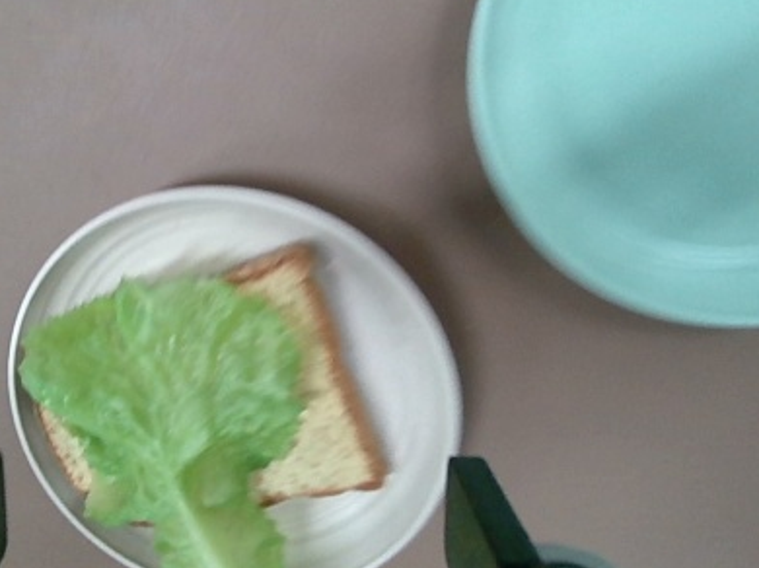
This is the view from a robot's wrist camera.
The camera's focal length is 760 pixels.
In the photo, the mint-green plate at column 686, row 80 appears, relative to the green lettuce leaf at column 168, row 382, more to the right.
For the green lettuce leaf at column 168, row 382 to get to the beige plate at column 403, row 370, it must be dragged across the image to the right.
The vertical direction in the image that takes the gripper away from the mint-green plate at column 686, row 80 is down.
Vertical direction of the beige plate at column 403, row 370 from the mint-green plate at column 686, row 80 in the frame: down
